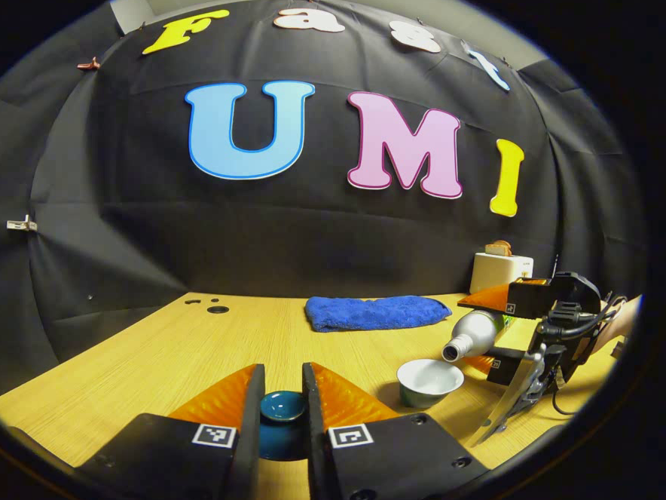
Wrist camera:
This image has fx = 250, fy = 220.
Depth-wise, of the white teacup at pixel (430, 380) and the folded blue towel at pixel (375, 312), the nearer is the white teacup.
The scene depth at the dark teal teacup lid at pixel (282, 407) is 9.3cm.
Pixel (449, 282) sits 75.4cm from the camera.
